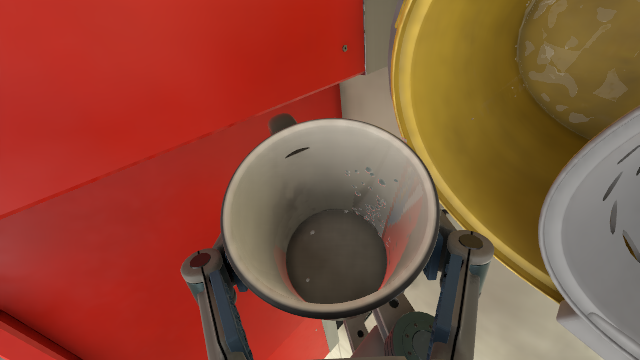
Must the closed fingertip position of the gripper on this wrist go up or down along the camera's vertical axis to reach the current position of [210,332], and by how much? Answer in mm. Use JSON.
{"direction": "down", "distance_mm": 29}

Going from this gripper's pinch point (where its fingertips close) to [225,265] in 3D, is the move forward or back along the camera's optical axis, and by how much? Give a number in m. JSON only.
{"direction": "back", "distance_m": 0.028}

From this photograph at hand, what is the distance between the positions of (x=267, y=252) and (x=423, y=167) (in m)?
0.087

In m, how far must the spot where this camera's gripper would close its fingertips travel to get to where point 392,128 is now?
0.474

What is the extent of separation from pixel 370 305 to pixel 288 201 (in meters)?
0.087

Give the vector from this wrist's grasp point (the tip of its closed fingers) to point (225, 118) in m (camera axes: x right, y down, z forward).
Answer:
(-0.097, -0.078, 0.102)

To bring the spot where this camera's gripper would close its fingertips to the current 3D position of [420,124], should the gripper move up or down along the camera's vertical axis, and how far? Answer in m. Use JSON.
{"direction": "up", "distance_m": 0.072}

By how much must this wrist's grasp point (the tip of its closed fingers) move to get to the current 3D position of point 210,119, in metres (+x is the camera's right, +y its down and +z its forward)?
(-0.107, -0.075, 0.093)

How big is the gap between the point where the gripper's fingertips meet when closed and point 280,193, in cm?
3.0

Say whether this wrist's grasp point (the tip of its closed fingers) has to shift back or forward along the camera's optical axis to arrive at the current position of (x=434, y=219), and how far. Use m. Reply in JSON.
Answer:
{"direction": "back", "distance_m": 0.053}

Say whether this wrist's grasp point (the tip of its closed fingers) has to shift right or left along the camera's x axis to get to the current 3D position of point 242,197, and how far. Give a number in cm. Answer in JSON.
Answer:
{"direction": "left", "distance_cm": 3.8}

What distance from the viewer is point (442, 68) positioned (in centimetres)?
24.3

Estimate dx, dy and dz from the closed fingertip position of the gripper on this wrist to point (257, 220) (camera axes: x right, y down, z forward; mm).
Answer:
(-36, 0, -15)

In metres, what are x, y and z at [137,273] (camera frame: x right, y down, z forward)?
(-0.311, 0.160, 0.422)

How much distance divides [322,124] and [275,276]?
7.7 centimetres

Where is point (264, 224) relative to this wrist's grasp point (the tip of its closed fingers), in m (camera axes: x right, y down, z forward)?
(-0.035, 0.004, -0.006)

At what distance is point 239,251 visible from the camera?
8.6cm

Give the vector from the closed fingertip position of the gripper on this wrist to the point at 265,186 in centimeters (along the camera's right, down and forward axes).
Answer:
(-3.3, -1.6, -1.4)

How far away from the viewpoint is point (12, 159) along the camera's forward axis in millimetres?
153

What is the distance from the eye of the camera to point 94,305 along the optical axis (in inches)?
15.46
